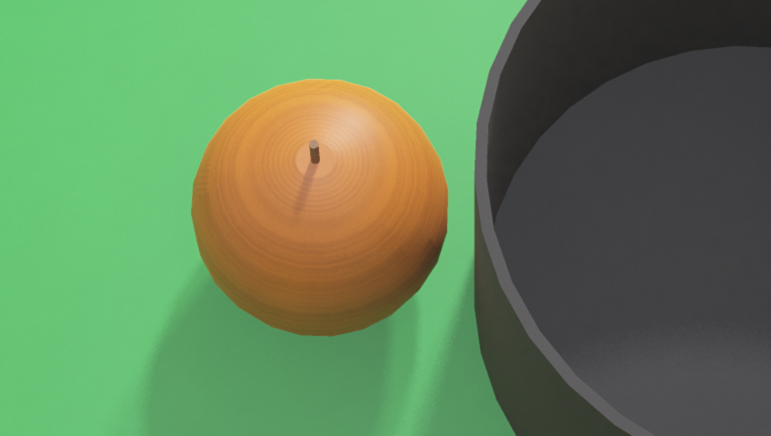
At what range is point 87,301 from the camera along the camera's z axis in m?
0.620

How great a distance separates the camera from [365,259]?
0.565 metres

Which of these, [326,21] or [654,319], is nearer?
[654,319]

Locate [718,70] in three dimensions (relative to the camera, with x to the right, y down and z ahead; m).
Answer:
(0.100, -0.044, 0.641)

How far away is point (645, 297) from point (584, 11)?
0.286ft

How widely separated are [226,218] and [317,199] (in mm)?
26

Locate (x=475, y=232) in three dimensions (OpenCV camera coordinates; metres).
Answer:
(0.023, 0.004, 0.555)

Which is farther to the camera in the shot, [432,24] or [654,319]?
[432,24]

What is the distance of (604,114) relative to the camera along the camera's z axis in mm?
636

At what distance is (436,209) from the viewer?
0.579m

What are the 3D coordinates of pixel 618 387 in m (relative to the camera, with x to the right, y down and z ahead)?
(0.066, 0.048, 0.604)

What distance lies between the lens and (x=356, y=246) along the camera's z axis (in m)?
0.563

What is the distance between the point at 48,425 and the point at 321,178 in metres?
0.114

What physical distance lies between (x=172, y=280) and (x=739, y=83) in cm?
17.9

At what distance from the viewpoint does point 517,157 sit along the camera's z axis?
2.038 feet

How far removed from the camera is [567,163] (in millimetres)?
630

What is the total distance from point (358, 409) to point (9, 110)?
14.2 centimetres

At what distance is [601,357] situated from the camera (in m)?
0.607

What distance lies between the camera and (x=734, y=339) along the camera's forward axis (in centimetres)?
60.9

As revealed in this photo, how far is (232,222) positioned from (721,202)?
0.150 metres
